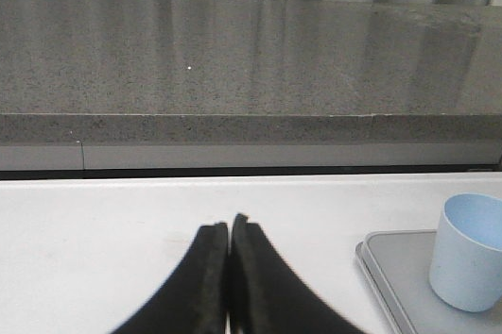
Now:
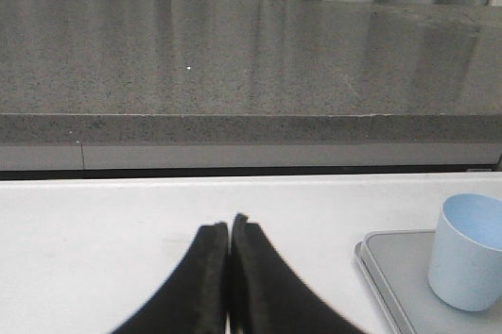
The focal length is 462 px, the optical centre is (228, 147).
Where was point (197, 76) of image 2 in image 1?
[197, 76]
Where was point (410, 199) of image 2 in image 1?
[411, 199]
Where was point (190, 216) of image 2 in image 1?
[190, 216]
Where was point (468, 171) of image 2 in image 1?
[468, 171]
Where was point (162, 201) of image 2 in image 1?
[162, 201]
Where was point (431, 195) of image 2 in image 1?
[432, 195]
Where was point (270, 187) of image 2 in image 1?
[271, 187]
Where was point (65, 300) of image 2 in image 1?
[65, 300]
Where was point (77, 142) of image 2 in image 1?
[78, 142]
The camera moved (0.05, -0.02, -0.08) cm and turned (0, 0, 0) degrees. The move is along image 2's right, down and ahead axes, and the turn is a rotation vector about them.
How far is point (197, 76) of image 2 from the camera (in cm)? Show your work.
Match in image 1: (197, 76)
Lens distortion: small
Without the rotation = (197, 76) rotated by (0, 0, 0) degrees = (197, 76)
Shift in x = 197 - 197 = 0 px, too small to triangulate
Estimated depth: about 68.2 cm
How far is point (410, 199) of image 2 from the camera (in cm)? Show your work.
Match in image 1: (411, 199)
Lens distortion: small
Without the rotation = (411, 199) rotated by (0, 0, 0) degrees = (411, 199)
Shift in x = 411 - 410 = 1 px, too small to triangulate
Estimated depth: about 61.2 cm
